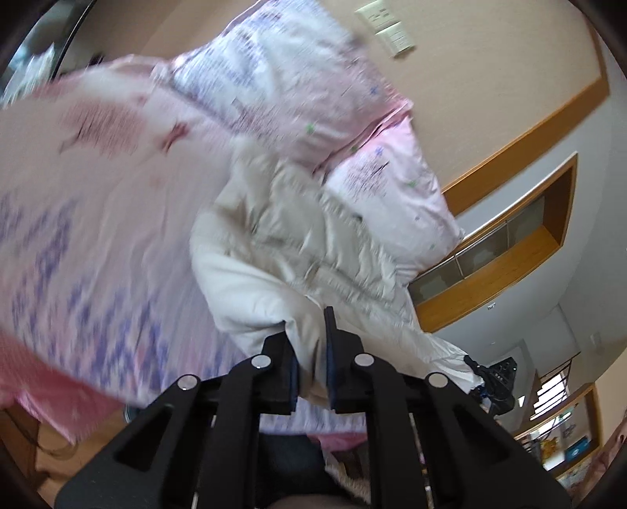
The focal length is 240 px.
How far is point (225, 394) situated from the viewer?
0.061 m

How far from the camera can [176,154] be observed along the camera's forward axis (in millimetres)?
255

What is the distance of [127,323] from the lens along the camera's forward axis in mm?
125

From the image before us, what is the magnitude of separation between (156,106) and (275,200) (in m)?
0.259

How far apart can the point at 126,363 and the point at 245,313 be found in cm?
9.6

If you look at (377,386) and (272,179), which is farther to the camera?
(272,179)

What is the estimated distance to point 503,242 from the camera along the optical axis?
5.403 ft

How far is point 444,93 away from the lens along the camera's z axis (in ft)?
1.772

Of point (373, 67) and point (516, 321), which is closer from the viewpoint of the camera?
point (373, 67)

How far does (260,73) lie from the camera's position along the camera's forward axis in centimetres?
36.8

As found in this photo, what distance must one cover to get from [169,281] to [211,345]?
0.201 feet

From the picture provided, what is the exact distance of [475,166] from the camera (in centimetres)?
74.1

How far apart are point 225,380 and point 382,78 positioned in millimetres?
688

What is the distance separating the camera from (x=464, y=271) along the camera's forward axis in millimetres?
1751

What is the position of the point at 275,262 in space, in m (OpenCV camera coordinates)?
(-0.037, 0.003, 0.249)

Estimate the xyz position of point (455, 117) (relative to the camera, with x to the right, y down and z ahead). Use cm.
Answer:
(47.5, -47.0, 59.9)

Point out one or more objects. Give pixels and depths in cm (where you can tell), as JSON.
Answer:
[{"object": "pillows", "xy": [298, 78], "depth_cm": 40.1}, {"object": "bed", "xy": [78, 219]}]
